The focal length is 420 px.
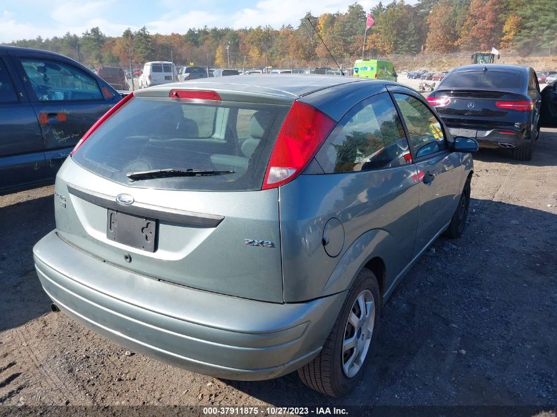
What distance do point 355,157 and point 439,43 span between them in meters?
89.1

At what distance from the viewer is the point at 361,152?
2.31 meters

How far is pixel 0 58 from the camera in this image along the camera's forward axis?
14.7 feet

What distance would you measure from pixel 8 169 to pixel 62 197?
2506mm

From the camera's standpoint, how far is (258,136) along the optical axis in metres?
2.03

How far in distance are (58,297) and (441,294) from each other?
2.86 meters

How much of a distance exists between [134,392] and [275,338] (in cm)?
113

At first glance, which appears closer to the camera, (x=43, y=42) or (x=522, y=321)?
(x=522, y=321)

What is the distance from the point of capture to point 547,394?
2.45 meters

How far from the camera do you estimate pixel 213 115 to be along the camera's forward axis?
244 cm

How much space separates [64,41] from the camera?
77.9 m

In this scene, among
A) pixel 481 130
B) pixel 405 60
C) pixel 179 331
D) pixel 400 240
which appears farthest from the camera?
pixel 405 60

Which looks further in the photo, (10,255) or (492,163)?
(492,163)

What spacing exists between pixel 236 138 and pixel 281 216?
1.93ft

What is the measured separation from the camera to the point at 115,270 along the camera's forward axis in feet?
6.93

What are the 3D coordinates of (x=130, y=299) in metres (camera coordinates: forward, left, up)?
(1.95, 0.69, -0.42)

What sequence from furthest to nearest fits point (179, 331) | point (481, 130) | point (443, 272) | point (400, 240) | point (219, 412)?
point (481, 130) > point (443, 272) > point (400, 240) > point (219, 412) > point (179, 331)

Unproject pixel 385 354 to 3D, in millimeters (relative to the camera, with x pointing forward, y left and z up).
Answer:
(2764, -710, -966)

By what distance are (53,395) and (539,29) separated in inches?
3187

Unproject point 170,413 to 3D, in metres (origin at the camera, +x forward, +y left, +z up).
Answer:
(2.24, 0.58, -1.10)

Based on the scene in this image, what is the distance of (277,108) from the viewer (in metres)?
2.03

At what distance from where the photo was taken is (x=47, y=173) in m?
4.71
